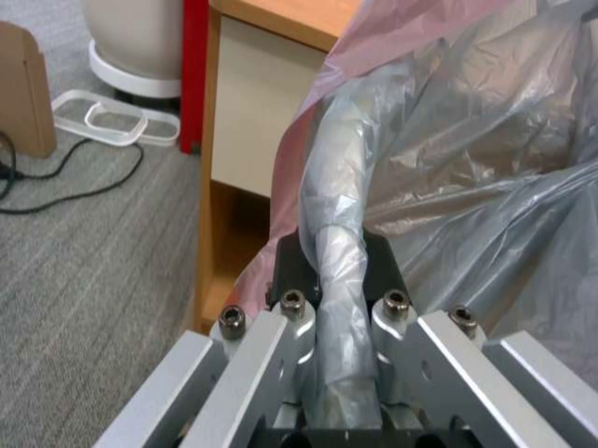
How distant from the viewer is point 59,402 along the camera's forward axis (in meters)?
0.43

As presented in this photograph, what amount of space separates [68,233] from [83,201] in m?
0.08

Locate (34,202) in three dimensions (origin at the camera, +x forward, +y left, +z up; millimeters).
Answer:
(642, 564, 33)

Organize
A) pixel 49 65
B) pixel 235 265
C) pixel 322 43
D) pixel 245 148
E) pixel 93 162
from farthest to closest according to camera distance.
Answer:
1. pixel 49 65
2. pixel 93 162
3. pixel 235 265
4. pixel 245 148
5. pixel 322 43

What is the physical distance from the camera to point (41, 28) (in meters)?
1.16

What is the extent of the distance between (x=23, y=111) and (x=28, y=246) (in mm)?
271

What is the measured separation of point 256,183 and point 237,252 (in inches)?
10.31

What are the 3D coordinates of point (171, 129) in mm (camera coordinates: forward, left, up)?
(945, 398, 221)

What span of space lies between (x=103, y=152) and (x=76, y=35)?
0.69 m

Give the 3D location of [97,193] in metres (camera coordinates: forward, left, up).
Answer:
(0.709, 0.474, 0.053)

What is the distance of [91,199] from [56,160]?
0.15 m

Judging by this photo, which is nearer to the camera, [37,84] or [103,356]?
[103,356]

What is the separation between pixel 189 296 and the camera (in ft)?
1.97

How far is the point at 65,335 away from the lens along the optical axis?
49.1 cm

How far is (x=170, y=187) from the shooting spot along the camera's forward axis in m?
0.79

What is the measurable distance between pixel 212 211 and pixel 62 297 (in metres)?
0.33

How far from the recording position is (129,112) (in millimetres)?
932

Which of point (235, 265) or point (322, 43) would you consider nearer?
point (322, 43)

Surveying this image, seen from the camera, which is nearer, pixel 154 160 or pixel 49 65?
pixel 154 160

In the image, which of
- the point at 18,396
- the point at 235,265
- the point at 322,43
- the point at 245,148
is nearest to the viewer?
the point at 322,43

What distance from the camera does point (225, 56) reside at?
311 millimetres

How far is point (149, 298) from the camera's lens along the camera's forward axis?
577mm

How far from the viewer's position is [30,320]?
493 mm
